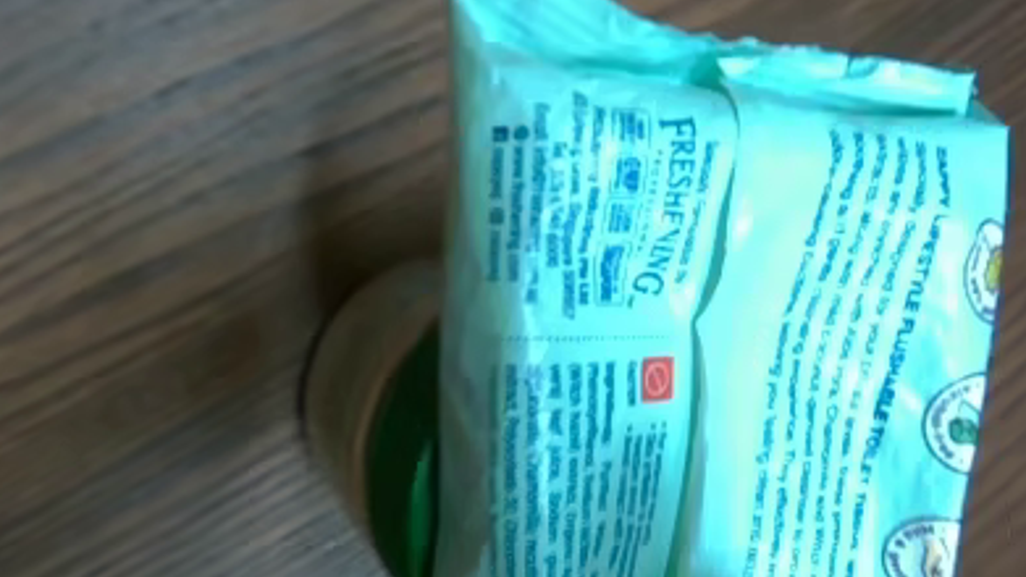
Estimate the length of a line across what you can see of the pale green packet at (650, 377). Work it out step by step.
Actual size ≈ 7.0 cm
Endpoints: (441, 370), (983, 390)
Size in the image = √((983 − 441)² + (390 − 370)²) = 542 px
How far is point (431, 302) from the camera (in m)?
0.146
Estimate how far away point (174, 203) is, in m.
0.180
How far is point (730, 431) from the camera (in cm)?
10.2
